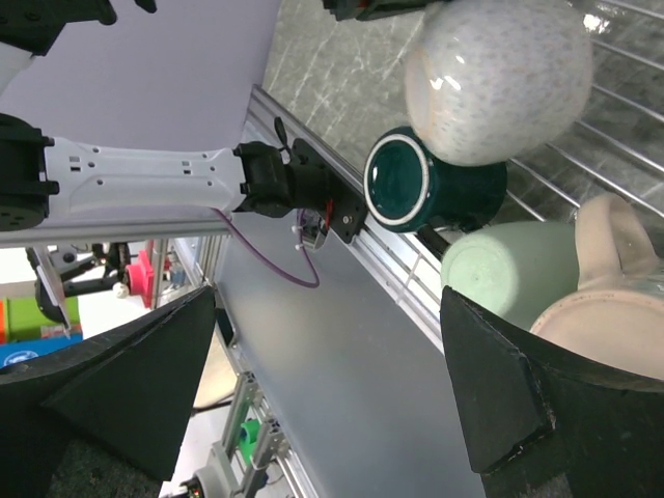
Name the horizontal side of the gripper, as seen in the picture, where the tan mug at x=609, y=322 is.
Right.

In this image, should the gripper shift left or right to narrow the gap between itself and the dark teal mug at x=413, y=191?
Right.

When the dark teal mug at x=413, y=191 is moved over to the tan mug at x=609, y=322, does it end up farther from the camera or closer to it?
Closer.

